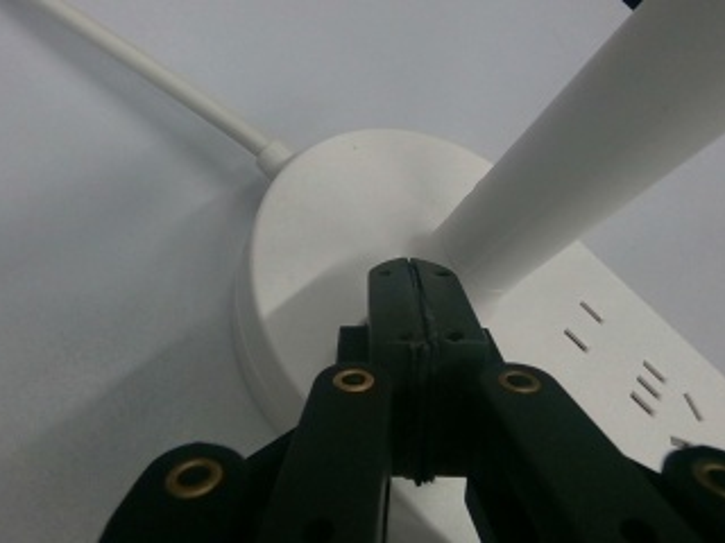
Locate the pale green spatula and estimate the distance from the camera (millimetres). pale green spatula not found
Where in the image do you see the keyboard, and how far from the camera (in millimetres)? not in view
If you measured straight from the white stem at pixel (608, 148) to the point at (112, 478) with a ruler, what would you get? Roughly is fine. 117 millimetres
